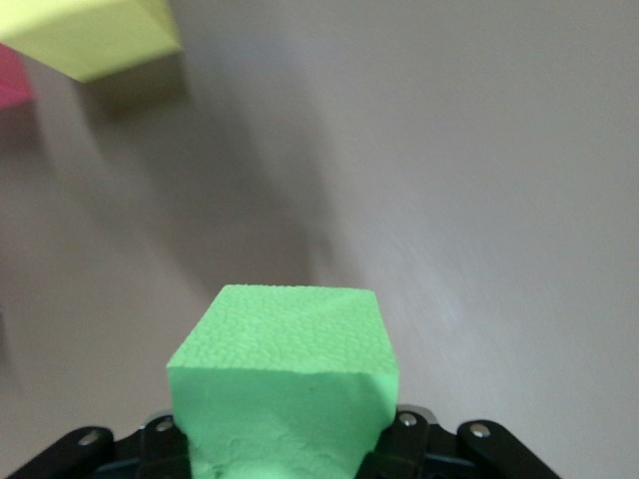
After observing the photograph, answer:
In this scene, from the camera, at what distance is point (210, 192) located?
22.5 centimetres

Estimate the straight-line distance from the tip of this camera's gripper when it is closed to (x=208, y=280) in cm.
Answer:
9.6

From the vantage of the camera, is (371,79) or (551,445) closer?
(371,79)

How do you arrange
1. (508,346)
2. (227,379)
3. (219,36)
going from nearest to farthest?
1. (227,379)
2. (219,36)
3. (508,346)

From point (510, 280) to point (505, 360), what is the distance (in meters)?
0.05

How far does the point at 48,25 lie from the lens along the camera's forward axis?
16.5 cm

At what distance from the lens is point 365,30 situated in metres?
0.21

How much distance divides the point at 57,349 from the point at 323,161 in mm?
203

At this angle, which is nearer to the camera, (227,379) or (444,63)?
(227,379)

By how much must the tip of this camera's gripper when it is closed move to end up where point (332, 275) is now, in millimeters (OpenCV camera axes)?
(17, -39, 67)

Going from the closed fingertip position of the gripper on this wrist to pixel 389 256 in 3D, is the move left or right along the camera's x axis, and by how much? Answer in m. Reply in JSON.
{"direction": "right", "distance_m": 0.051}

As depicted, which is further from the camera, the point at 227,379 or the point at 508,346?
the point at 508,346

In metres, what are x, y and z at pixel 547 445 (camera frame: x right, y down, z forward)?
(0.143, 0.130, 0.243)

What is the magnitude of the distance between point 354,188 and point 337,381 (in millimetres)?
143

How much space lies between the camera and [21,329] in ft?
0.78

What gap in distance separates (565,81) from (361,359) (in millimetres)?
209

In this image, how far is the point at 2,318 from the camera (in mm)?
238

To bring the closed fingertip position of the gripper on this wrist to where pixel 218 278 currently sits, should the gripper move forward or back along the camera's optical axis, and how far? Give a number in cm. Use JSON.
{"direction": "forward", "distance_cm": 6.8}

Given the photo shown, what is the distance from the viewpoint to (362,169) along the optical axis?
223mm

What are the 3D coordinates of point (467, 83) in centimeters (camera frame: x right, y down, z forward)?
(8.2, -8.9, 21.7)

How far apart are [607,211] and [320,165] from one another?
6.71 inches

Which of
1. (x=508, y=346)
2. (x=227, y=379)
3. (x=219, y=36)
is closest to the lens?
(x=227, y=379)

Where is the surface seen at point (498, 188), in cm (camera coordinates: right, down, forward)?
(10.3, -3.1, 22.4)

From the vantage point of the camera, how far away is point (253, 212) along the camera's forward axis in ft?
0.74

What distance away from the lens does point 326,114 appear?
21.9 centimetres

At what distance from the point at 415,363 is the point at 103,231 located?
206 mm

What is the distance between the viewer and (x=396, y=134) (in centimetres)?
22.0
